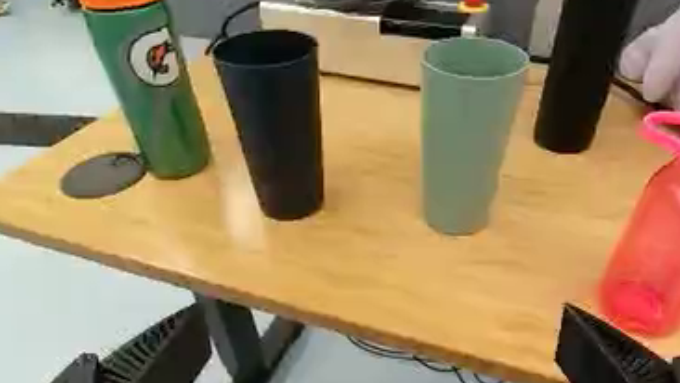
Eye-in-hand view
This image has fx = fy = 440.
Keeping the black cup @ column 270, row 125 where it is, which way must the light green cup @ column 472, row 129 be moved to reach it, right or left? left
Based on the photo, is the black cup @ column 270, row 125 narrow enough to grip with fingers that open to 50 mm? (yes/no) no
